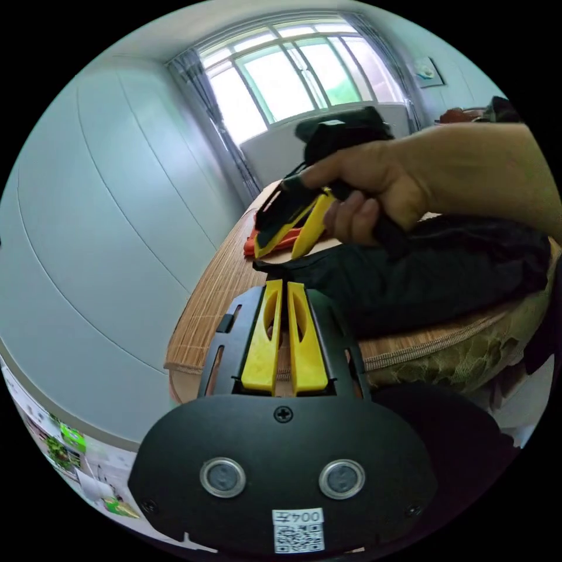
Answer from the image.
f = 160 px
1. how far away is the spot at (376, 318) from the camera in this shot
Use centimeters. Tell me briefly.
Depth: 19 cm.
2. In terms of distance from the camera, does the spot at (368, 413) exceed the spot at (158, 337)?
No.
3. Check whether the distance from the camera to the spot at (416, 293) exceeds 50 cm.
No.
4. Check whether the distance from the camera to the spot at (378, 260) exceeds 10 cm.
Yes.
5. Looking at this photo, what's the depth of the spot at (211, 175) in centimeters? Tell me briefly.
About 160 cm.
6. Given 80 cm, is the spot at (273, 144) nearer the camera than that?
No.
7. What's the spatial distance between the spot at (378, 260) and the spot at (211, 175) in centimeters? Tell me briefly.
Just about 211 cm.
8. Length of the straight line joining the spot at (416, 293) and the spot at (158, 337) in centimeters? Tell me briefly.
Roughly 117 cm in a straight line.
